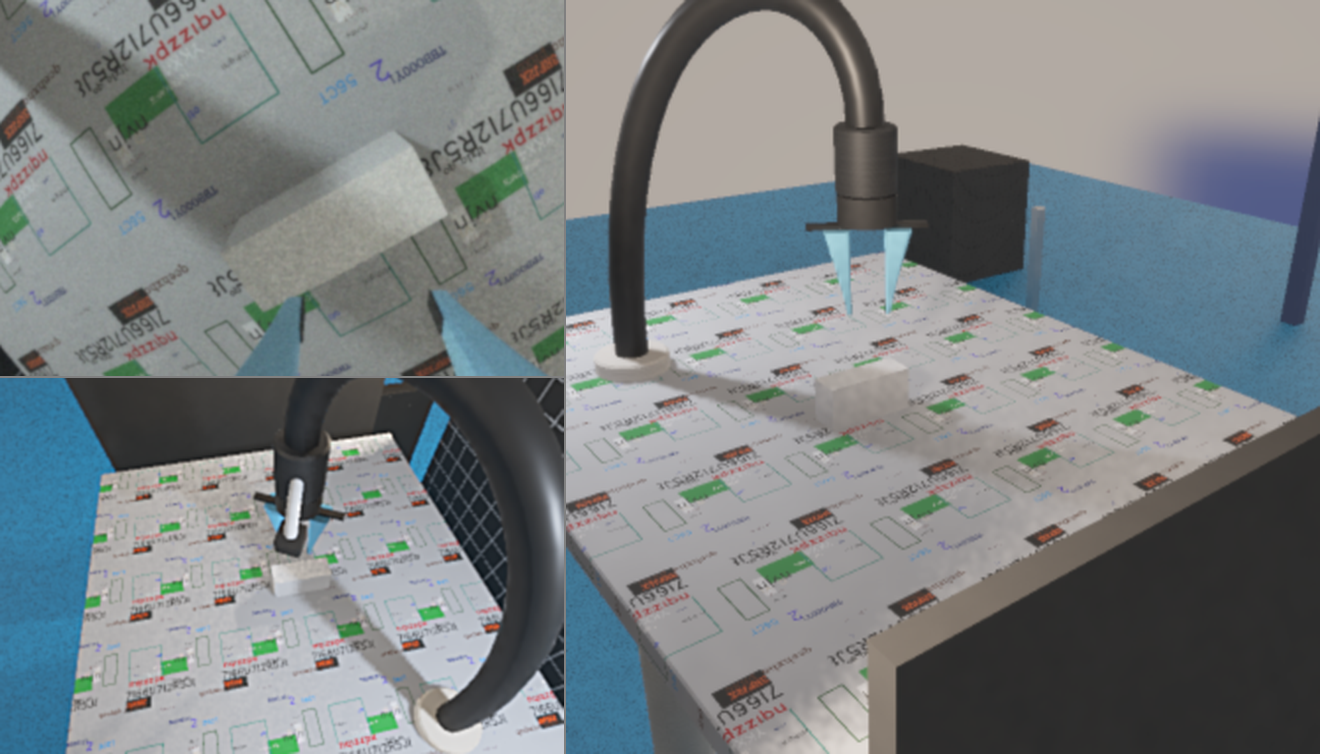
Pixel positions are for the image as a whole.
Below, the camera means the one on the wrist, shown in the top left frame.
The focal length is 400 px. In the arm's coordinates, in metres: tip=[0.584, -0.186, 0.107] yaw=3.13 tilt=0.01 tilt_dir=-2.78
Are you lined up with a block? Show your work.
Block: at (333, 221)
Going straight down, the gripper lands at: (352, 220)
Error right in the image ≈ -0.009 m
Error up in the image ≈ 0.000 m
Image right, in the arm's axes = (cos(yaw), sin(yaw)) = (cos(3.13), sin(3.13)) = (-1.000, 0.012)
Image up, in the arm's axes = (-sin(yaw), cos(yaw)) = (-0.012, -1.000)
Move = error right · image right + error up · image up = -0.009 · (-1.000, 0.012) + 0.000 · (-0.012, -1.000) = (0.009, 0.000) m
New position = tip + move = (0.584, -0.186) + (0.009, 0.000) = (0.593, -0.186) m
Length of the move = √(0.009² + 0.000²) = 0.009 m
Lined up (within 0.02 m)? 0.009 < 0.02, so yes
